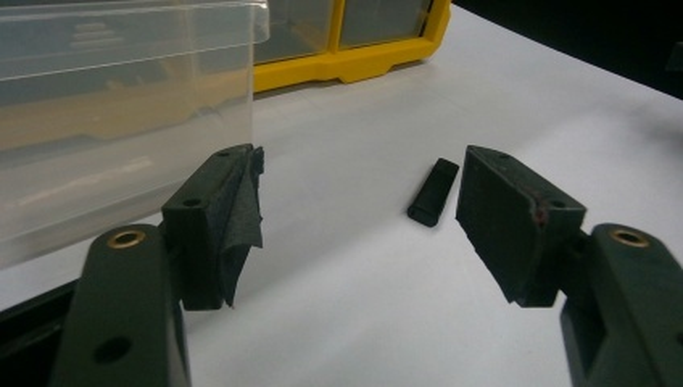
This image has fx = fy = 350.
The offset in depth of the surface at (400, 91) relative to the surface at (308, 265) is 0.148 meters.
Taking the surface at (235, 357) as the reference, the surface at (472, 284) is farther away by 0.043 meters.
The surface at (548, 162) sits 0.270 meters from the camera.
The actual distance between the surface at (400, 91) and the surface at (308, 265) is close to 0.207 meters.
